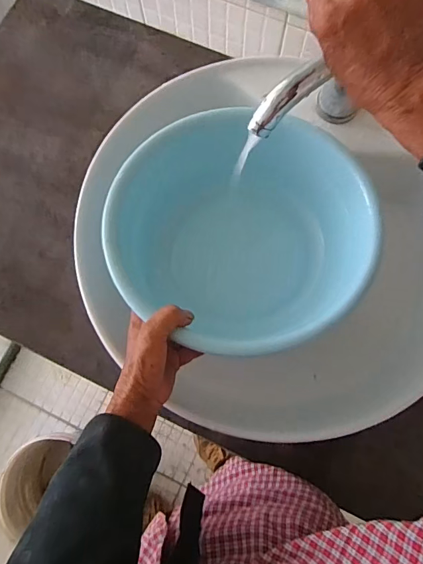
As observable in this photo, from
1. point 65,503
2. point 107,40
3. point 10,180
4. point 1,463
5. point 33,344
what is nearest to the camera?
point 65,503

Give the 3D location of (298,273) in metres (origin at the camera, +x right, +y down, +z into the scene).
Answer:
(0.104, -0.010, 0.481)

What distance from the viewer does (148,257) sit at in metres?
0.458

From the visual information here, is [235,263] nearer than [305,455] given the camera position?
Yes

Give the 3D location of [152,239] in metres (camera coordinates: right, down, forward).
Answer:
(-0.068, -0.049, 0.468)

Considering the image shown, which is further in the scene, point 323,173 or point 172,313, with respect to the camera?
point 323,173

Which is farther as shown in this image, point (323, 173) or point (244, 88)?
point (244, 88)

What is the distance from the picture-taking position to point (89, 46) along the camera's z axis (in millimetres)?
710

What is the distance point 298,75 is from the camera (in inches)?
15.20

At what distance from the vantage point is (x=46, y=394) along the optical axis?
4.228 ft

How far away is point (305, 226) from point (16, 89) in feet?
1.827

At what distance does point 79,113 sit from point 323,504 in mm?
671

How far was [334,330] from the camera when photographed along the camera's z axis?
513mm

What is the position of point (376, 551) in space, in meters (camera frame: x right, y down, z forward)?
(0.112, 0.183, 0.275)

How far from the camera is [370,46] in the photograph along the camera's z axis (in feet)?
0.872

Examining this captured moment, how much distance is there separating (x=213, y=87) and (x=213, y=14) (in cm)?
20.9

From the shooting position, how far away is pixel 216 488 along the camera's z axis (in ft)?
1.724

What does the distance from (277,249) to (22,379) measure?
1.118 meters

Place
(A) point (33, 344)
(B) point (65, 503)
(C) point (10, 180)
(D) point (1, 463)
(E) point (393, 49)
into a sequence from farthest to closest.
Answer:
(D) point (1, 463)
(C) point (10, 180)
(A) point (33, 344)
(B) point (65, 503)
(E) point (393, 49)

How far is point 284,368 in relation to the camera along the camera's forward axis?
1.761 ft

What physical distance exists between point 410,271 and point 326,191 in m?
0.130

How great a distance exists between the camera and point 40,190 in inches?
25.30

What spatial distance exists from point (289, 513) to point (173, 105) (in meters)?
0.485
